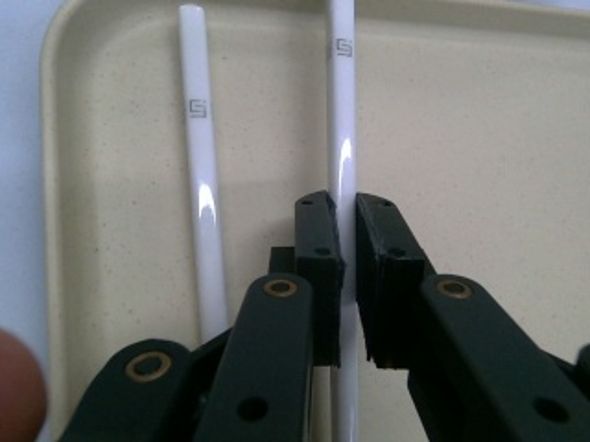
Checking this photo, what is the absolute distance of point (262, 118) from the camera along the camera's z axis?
0.117 metres

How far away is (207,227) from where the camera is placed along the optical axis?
0.331 feet

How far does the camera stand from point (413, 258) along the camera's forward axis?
0.074 metres

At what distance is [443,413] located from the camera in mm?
64

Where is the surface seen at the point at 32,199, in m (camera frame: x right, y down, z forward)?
(-0.064, -0.005, 0.098)

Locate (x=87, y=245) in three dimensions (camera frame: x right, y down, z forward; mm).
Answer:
(-48, 6, 94)

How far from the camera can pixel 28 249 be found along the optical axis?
96mm

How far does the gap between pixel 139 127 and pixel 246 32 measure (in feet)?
0.146

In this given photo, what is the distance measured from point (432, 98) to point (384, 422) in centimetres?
10.4

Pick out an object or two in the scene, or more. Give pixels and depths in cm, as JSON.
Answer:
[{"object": "flat beige plastic tray", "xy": [509, 185], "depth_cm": 14.0}, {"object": "slim white plastic chopstick", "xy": [342, 137], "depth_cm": 10.1}]

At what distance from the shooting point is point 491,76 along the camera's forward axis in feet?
0.485

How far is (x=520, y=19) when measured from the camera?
5.82 inches

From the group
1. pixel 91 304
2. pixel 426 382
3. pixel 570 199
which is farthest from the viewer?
pixel 570 199

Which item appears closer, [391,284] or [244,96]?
[391,284]

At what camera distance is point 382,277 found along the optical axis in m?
0.074

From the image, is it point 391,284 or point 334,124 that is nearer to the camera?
point 391,284

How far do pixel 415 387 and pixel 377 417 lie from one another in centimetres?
3.3

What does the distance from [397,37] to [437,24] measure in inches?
0.67
